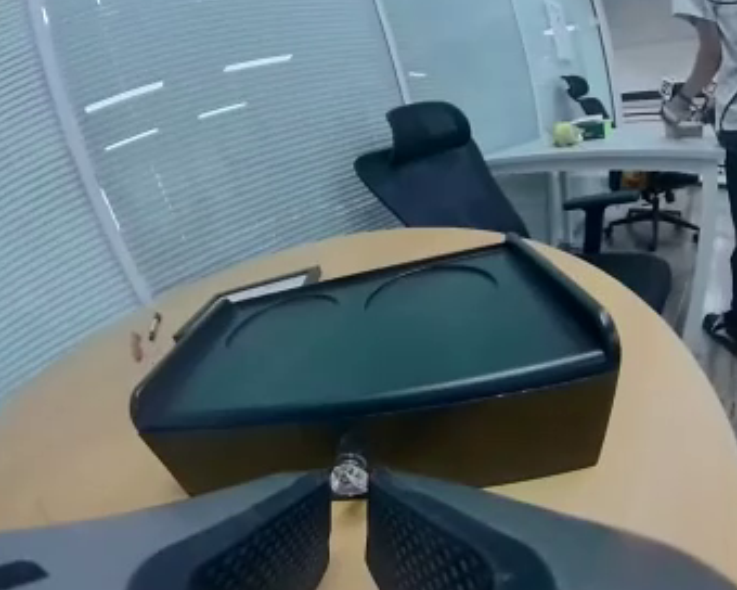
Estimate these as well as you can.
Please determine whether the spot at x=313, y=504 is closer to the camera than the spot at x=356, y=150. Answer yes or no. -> yes
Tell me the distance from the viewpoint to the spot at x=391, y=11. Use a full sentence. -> Judging by eye, the spot at x=391, y=11 is 1067mm from the camera.
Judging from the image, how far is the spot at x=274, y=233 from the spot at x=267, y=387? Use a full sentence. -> distance from the spot at x=274, y=233 to the spot at x=267, y=387 is roughly 905mm
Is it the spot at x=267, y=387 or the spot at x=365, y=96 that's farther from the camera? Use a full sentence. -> As for the spot at x=267, y=387 and the spot at x=365, y=96, the farther away is the spot at x=365, y=96.
